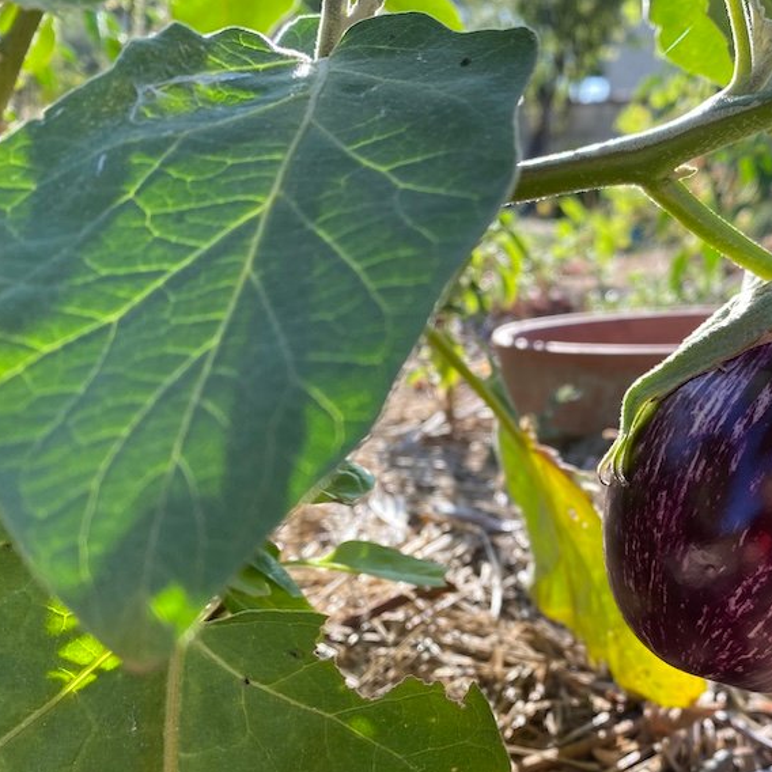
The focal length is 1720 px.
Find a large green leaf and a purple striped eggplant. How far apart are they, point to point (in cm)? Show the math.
Large green leaf: at (209, 296), depth ≈ 30.7 cm
Purple striped eggplant: at (764, 521), depth ≈ 38.5 cm
Gap in the image plane ≈ 11.4 cm
Depth gap = 38.5 - 30.7 = 7.8 cm
Straight-line distance = sqrt(gap in the image plane^2 + depth gap^2) = sqrt(11.4^2 + 7.8^2) = 13.8 cm
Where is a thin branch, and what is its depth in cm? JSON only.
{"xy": [735, 125], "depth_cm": 40.2}
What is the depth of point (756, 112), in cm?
40.0
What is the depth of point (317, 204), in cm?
32.0
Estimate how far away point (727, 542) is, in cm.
38.6
